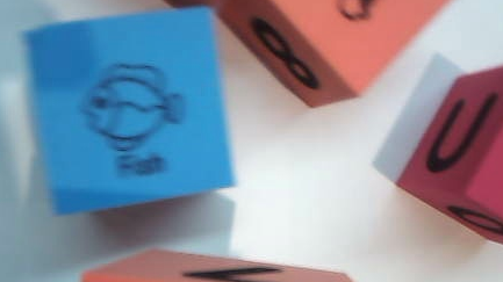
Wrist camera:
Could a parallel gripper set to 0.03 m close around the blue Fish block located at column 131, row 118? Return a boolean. false
